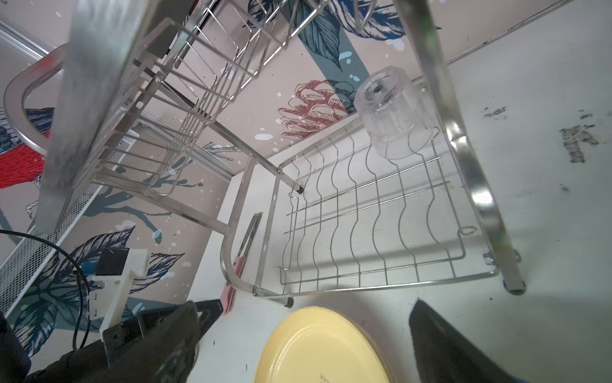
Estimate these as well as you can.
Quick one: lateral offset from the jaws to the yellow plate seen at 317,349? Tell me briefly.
Maybe 0.019 m right.
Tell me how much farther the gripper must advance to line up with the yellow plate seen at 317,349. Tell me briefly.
0.102 m more.
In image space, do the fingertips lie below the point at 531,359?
No.
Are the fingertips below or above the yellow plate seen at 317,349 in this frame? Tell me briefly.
In the frame, the fingertips are above the yellow plate seen at 317,349.
